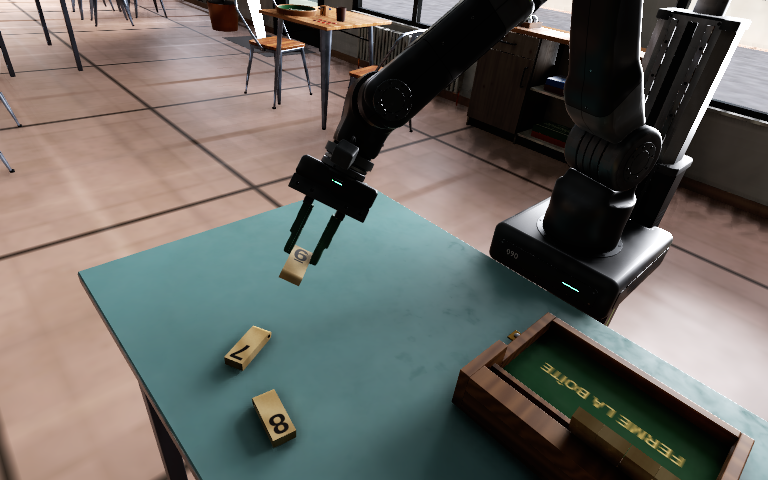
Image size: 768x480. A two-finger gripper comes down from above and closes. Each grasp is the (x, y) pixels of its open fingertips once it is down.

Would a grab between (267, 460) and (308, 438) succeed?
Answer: No

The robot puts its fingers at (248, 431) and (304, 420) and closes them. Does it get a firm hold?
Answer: Yes

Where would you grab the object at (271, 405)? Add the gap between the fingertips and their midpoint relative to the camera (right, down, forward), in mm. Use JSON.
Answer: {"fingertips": [[252, 427], [292, 409]], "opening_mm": 51, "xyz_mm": [-136, 220, 567]}

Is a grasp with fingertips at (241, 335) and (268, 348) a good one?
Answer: Yes

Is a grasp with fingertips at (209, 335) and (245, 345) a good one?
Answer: No

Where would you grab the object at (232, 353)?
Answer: [[233, 343], [264, 355]]

